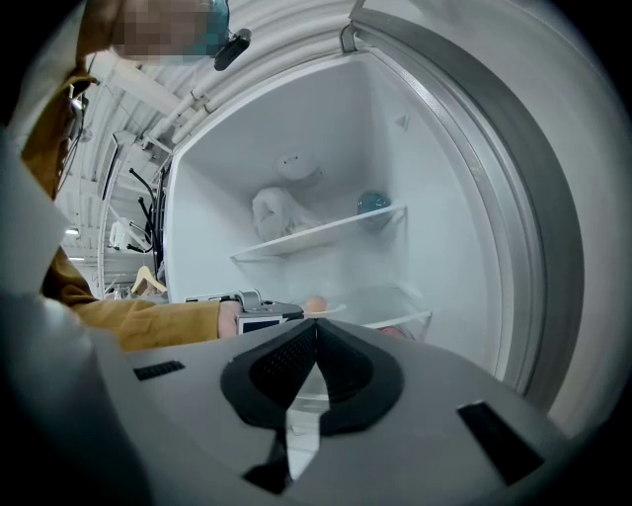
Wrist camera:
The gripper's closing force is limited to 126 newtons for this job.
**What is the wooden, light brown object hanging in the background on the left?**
It looks like a clothes hanger.

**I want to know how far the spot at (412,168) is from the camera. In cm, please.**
18.3 centimeters

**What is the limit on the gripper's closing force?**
The closing force is limited to 126 newtons.

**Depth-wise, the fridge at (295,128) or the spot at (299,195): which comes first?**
The fridge at (295,128)

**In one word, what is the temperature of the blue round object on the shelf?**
Unknown

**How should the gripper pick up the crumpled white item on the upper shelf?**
Close on it gently and lift it straight up before drawing it out, so it doesn't snag or knock anything nearby.

